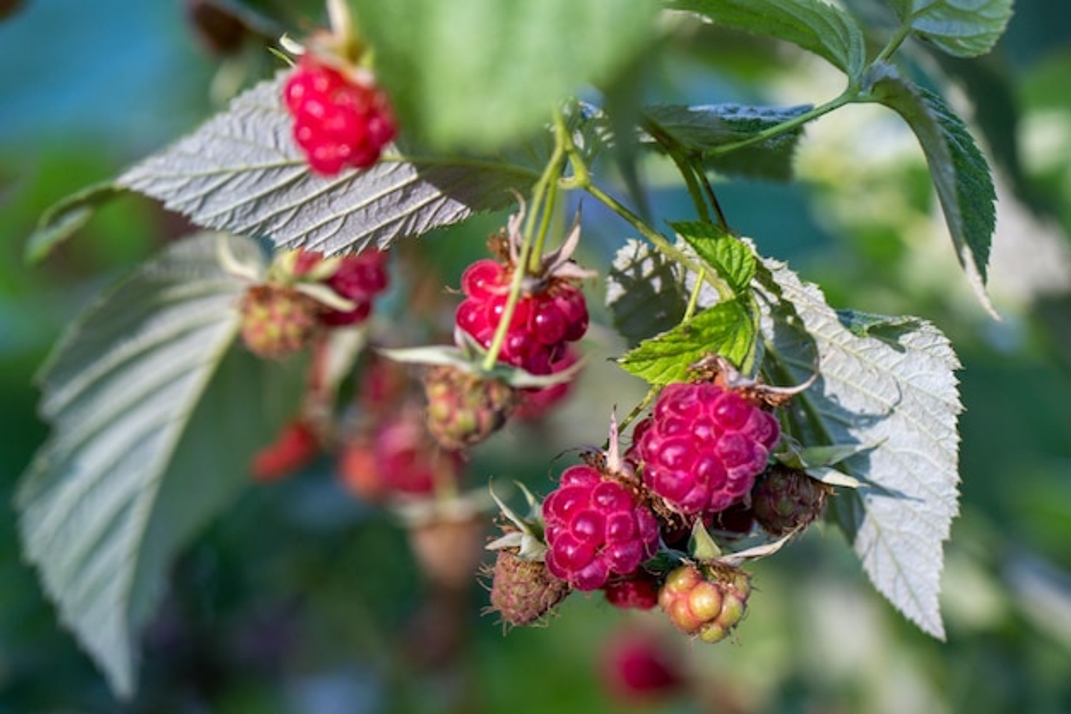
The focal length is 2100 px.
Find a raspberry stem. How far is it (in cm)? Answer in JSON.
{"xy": [531, 240], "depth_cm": 25.8}
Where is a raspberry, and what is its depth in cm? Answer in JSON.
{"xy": [702, 447], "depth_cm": 24.2}
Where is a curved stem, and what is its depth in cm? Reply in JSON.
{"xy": [786, 124], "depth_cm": 25.4}
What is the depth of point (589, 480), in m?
0.257
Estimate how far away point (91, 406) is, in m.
0.366
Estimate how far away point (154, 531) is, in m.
0.377
